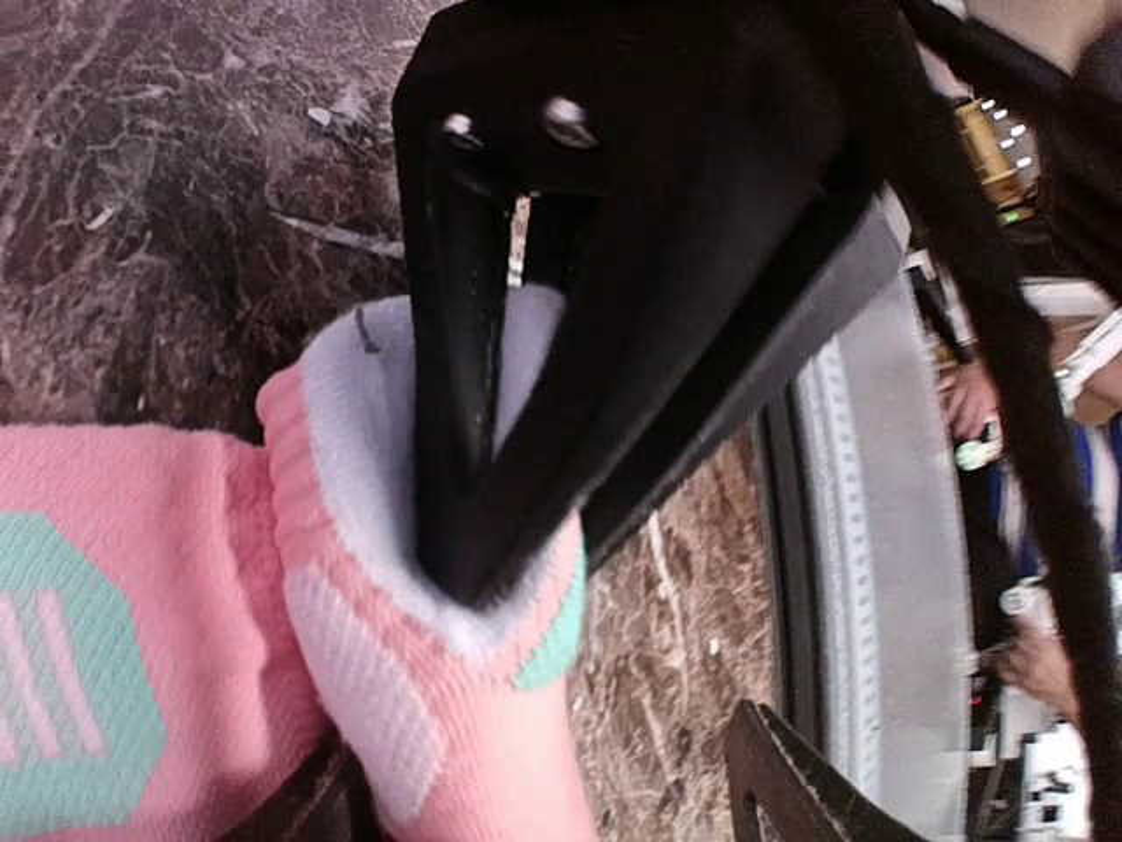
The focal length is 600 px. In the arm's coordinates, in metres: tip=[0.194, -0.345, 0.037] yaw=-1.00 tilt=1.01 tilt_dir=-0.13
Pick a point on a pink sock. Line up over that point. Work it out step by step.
Pink sock: pixel (158, 697)
Going straight down, the gripper lands at: (462, 719)
Offset right in the image: about -0.061 m
Offset up in the image: about 0.010 m
Image right, in the arm's axes = (cos(yaw), sin(yaw)) = (cos(-1.00), sin(-1.00)) = (0.540, -0.841)
Image up, in the arm's axes = (-sin(yaw), cos(yaw)) = (0.841, 0.540)
Move = offset right * image right + offset up * image up = -0.061 * (0.540, -0.841) + 0.010 * (0.841, 0.540) = (-0.025, 0.057) m
Goal = tip + move = (0.194, -0.345) + (-0.025, 0.057) = (0.169, -0.288) m
Distance to move = sqrt((-0.025)^2 + 0.057^2) = 0.062 m
Lined up already (within 0.02 m)? 0.062 >= 0.02, so no
